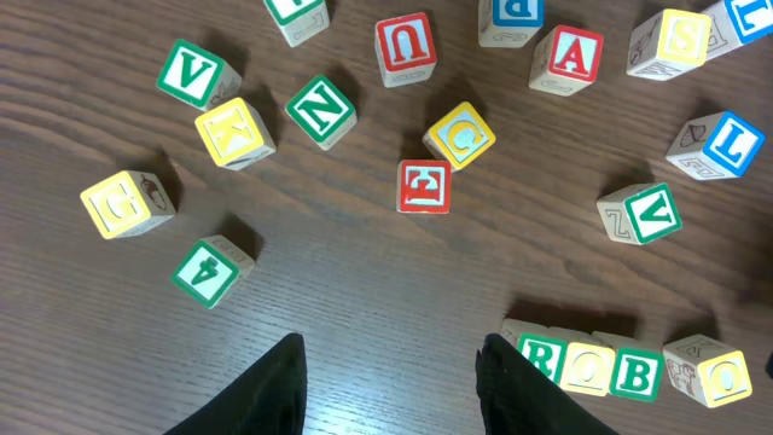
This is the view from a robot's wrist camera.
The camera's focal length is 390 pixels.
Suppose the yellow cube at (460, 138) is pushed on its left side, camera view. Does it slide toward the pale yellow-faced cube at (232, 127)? no
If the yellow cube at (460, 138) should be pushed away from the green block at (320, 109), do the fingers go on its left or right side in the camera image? left
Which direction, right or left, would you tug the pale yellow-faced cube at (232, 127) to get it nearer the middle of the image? right
